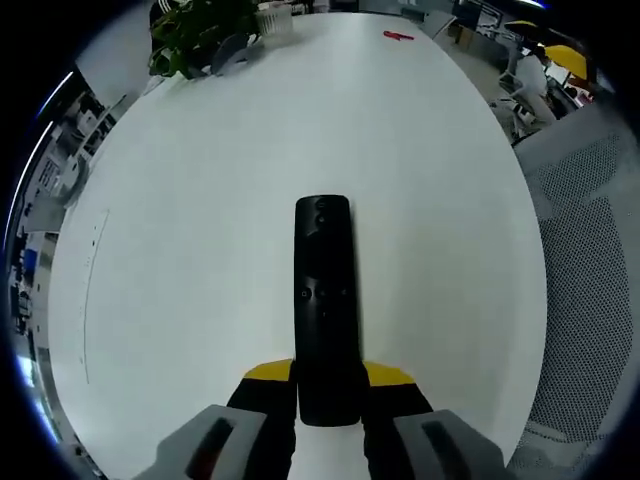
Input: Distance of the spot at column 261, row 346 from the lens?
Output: Roughly 132 mm
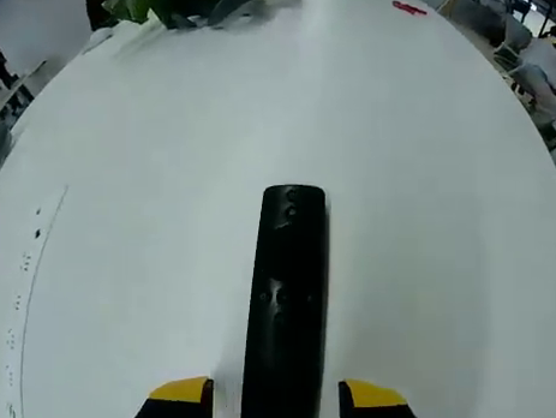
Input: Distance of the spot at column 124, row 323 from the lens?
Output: Roughly 137 mm
